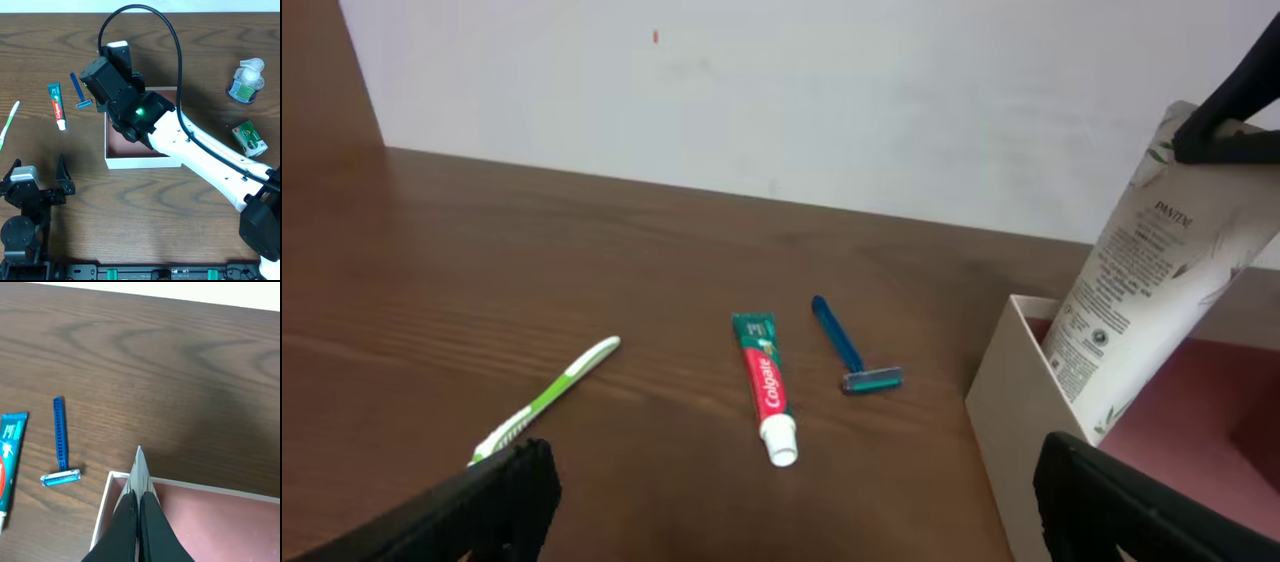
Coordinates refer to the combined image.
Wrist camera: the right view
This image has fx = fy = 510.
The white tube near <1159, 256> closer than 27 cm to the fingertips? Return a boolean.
true

